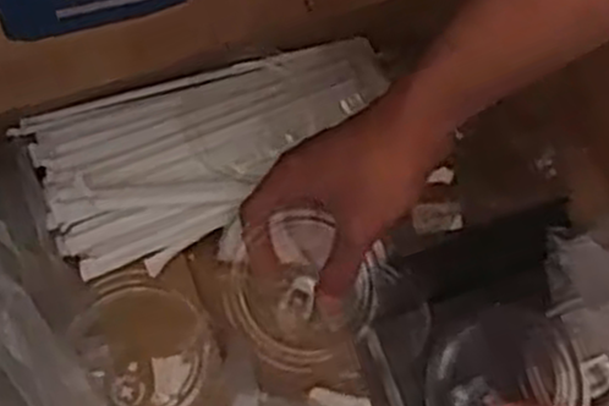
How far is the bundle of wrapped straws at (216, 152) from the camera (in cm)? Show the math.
Edges: (37, 176), (386, 82)
Real span ≈ 24.3 cm
Span in the image = √((386 - 37)² + (176 - 82)²) = 361 px
Focal length ≈ 900 px
Depth = focal length · real span / span in the image = 900 · 24.3 / 361 = 60.6 cm
